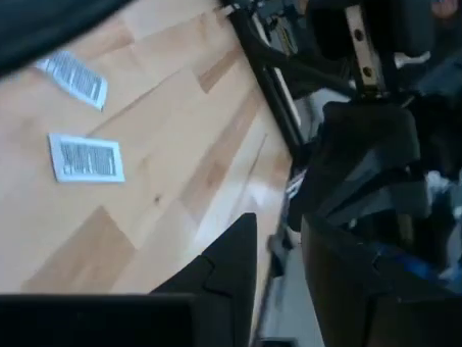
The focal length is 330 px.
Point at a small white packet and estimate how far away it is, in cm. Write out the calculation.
Pixel: (87, 158)
Edge pixels: (87, 138), (87, 181)
Apparent size = 181 - 138 = 43 px
Actual size ≈ 3.2 cm
Depth = focal length · actual size / apparent size = 330 · 3.2 / 43 = 24.6 cm
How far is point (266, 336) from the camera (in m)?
0.390
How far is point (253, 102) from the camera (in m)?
0.568
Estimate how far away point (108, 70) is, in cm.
27.5
